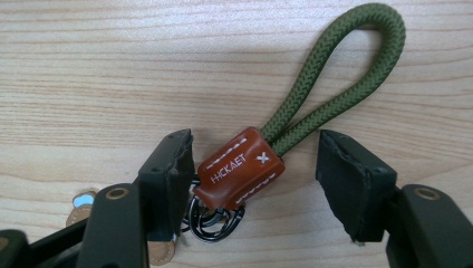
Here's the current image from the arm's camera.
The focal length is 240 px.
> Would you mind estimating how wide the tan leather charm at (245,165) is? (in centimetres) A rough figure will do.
Approximately 2 centimetres.
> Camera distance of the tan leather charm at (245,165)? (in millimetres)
Looks like 94 millimetres.
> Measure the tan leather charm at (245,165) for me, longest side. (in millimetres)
Best guess, 33 millimetres.
